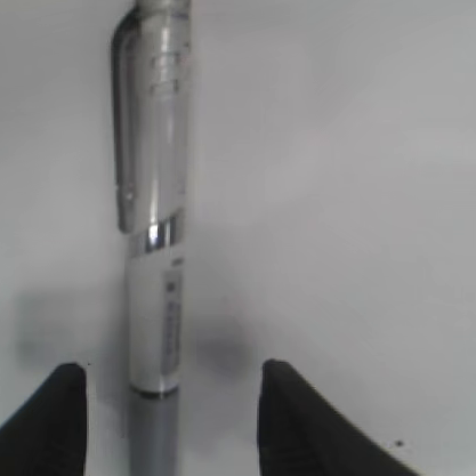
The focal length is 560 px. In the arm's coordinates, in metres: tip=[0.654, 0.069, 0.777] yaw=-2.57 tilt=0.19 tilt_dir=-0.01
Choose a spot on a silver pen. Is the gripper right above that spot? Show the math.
Silver pen: at (151, 285)
Going straight down, the gripper lands at: (176, 387)
Error right in the image ≈ -0.006 m
Error up in the image ≈ 0.024 m
Image right, in the arm's axes = (cos(yaw), sin(yaw)) = (cos(-2.57), sin(-2.57)) = (-0.841, -0.541)
Image up, in the arm's axes = (-sin(yaw), cos(yaw)) = (0.541, -0.841)
Move = error right * image right + error up * image up = -0.006 * (-0.841, -0.541) + 0.024 * (0.541, -0.841) = (0.018, -0.017) m
Goal = tip + move = (0.654, 0.069) + (0.018, -0.017) = (0.672, 0.052) m
Distance to move = sqrt(0.018^2 + (-0.017)^2) = 0.025 m
Lined up (within 0.02 m)? 0.025 >= 0.02, so no
